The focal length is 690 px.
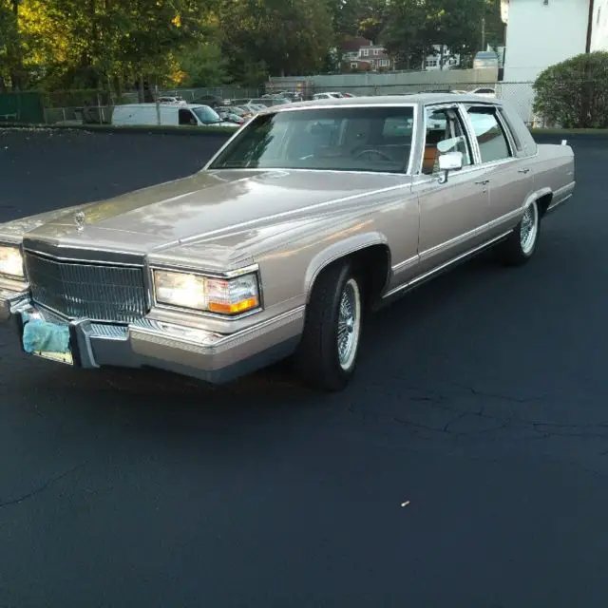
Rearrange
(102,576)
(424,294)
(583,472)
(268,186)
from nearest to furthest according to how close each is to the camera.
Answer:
(102,576)
(583,472)
(268,186)
(424,294)

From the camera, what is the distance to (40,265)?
3748 mm

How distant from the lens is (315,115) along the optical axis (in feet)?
17.0

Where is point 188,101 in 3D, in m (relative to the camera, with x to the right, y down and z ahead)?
(-7.64, -13.42, 45.88)

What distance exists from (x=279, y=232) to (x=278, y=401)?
1.00 metres

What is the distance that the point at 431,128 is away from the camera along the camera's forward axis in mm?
4973

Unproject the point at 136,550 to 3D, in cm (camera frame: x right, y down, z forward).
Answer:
(-65, 95, 268)

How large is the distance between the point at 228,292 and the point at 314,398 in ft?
3.46

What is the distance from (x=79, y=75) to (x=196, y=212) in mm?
30382

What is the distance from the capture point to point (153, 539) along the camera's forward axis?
275 centimetres

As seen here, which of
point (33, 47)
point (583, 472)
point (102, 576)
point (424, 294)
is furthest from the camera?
point (33, 47)

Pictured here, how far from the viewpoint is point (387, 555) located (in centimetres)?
263

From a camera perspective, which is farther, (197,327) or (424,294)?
(424,294)

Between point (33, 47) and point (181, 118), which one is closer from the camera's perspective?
point (181, 118)

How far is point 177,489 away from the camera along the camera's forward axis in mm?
3090

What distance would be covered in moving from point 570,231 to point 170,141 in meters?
16.1

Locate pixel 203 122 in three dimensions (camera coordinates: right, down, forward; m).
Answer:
(-3.66, -6.64, 25.30)

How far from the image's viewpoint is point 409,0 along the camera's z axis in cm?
7162

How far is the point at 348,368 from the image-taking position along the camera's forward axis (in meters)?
4.14

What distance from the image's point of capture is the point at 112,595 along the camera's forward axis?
245 cm

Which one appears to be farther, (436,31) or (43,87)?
(436,31)

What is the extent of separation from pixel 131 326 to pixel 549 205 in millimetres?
5087

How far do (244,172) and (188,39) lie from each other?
27.5 m
